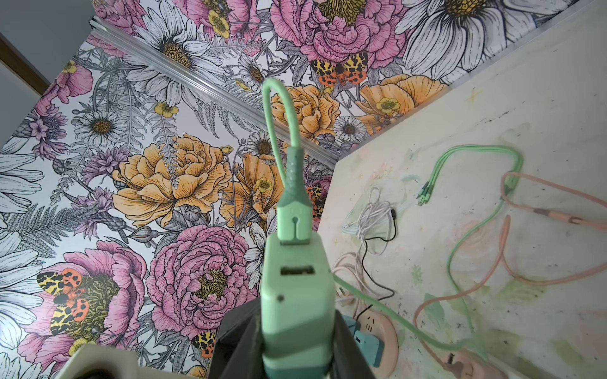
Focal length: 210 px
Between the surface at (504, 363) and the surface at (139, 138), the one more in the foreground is the surface at (504, 363).
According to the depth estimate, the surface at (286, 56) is sixty centimetres from the camera.
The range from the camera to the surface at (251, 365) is six centimetres.
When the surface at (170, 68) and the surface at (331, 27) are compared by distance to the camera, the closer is the surface at (331, 27).
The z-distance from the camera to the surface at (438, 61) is forty-eight centimetres.
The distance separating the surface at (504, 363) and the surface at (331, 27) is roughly sixty-three centimetres.
